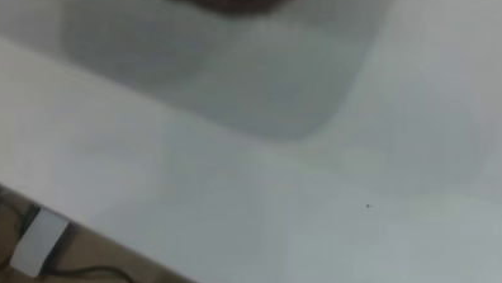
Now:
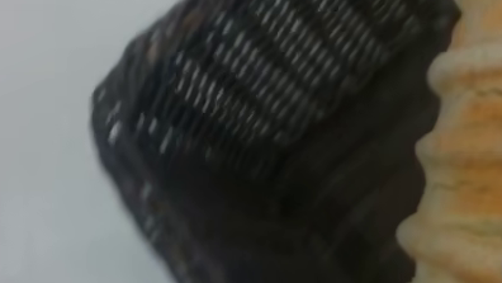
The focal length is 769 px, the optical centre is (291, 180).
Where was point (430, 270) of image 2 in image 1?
moved
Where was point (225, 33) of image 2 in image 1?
out of view
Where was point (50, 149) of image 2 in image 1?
out of view
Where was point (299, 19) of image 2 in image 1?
out of view
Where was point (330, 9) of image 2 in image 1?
out of view
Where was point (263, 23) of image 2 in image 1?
out of view
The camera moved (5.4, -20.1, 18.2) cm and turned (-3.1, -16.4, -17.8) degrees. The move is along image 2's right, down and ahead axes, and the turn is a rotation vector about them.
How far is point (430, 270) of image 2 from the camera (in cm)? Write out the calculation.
Match in image 1: it moved, so can't triangulate
Depth by eye ≈ 14.0 cm
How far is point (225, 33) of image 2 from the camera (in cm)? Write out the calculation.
Match in image 1: out of view, so can't triangulate
Depth by eye ≈ 30.7 cm
